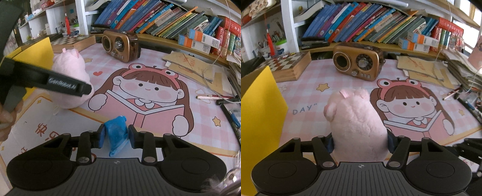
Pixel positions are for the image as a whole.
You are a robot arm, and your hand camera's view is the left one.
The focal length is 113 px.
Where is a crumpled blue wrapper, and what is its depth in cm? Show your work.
Pixel: (116, 131)
Opposite edges: (114, 118), (120, 151)
Apparent size = √((120 − 114)² + (151 − 118)²) = 34 px
Actual size ≈ 4.0 cm
Distance = focal length × actual size / apparent size = 113 × 4.0 / 34 = 13.3 cm
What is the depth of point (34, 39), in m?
0.728
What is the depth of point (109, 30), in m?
0.309
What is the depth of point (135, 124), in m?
0.175
